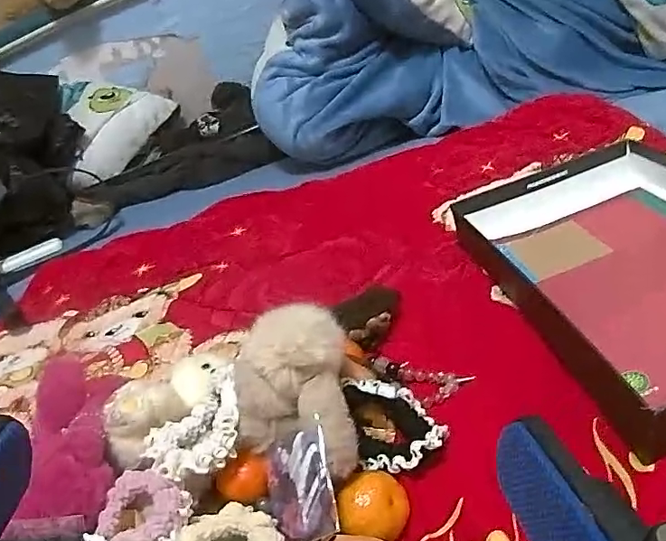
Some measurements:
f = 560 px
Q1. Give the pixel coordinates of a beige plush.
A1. (292, 375)

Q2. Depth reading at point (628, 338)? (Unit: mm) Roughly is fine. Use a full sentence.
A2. Point (628, 338) sits 314 millimetres from the camera.

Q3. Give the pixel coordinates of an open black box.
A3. (661, 265)

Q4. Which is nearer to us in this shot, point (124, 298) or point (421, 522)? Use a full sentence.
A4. Out of point (124, 298) and point (421, 522), closest to the camera is point (421, 522).

